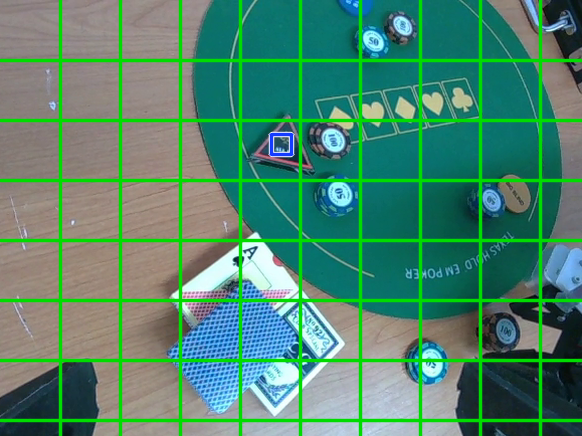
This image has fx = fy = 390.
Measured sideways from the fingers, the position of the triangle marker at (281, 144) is 0.4cm to the right.
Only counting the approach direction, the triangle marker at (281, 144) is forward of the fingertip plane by 32.1cm.
